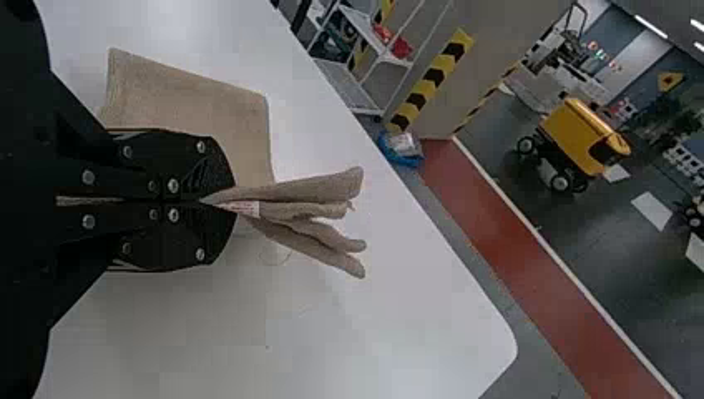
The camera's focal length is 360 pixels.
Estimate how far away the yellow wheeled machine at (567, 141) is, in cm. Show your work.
Actual size: about 74.4 cm
Edge pixels: (547, 118), (597, 175)
Size in the image = sqrt((597 - 547)^2 + (175 - 118)^2) = 76 px
Depth = focal length * actual size / size in the image = 360 * 74.4 / 76 = 352.4 cm
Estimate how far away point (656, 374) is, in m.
2.308
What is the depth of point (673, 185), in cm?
875.0
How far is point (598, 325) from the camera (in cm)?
234.9
